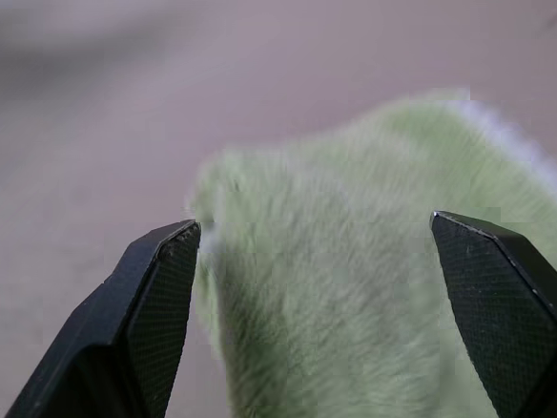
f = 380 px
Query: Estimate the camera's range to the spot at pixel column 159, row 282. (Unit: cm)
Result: 7.2
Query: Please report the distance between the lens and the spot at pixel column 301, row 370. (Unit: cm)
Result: 9.5
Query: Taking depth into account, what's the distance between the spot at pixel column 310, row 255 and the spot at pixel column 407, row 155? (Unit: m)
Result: 0.056
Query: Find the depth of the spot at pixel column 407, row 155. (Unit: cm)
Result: 13.2
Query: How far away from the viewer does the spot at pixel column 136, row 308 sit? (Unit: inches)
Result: 2.5
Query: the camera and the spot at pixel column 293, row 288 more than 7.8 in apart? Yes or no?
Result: No
